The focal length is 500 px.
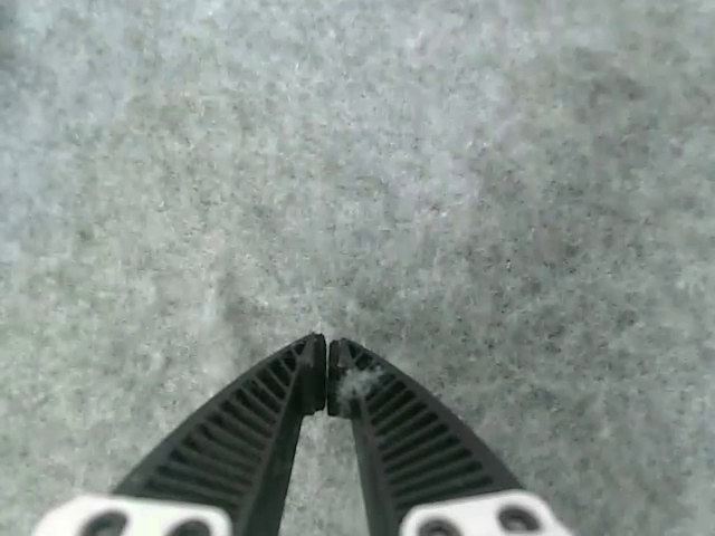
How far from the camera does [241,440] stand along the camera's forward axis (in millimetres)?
94

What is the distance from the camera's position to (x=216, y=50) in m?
0.151

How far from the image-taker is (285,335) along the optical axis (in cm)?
13.8

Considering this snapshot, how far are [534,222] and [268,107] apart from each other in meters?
0.083

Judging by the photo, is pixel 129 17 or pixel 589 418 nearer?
pixel 589 418

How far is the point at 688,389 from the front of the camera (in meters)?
0.132

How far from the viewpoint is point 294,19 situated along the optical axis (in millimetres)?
152

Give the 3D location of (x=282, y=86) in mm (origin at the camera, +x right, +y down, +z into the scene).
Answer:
(-25, -54, 148)

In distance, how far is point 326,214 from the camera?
14.2cm

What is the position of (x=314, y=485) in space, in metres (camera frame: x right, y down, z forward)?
(-0.014, 0.057, 0.132)

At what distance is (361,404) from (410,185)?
0.065 meters

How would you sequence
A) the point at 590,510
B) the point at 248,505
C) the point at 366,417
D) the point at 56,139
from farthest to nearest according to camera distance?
the point at 56,139
the point at 590,510
the point at 366,417
the point at 248,505

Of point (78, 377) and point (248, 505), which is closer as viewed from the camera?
point (248, 505)

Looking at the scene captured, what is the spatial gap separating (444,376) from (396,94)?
0.082m

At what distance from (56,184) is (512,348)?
0.450ft

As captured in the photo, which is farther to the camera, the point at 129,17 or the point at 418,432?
the point at 129,17

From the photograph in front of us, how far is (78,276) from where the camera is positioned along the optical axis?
14.3cm

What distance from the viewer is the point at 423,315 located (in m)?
0.137

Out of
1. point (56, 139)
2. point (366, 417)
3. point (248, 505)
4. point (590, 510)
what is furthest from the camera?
point (56, 139)

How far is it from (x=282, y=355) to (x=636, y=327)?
3.66 inches

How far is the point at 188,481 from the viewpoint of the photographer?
3.31 inches

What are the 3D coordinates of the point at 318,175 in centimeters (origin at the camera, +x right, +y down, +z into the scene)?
(-1.4, -2.7, 14.4)

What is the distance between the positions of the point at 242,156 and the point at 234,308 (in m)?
0.044
